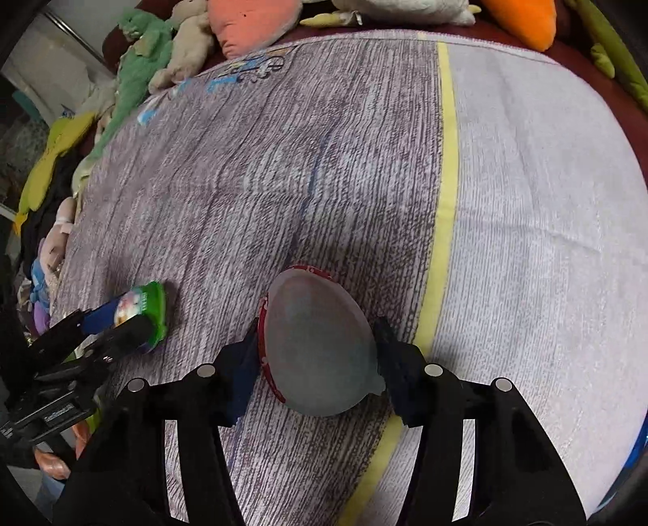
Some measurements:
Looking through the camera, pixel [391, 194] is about 14 cm away.
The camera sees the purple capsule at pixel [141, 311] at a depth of 13 cm.
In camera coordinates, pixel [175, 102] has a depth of 30 cm.
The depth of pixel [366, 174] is 15 cm.
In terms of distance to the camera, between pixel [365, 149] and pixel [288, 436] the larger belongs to pixel [365, 149].
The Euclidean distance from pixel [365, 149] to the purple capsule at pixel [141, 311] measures 18 cm.
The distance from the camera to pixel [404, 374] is 8 cm.
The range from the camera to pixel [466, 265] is 12 cm.
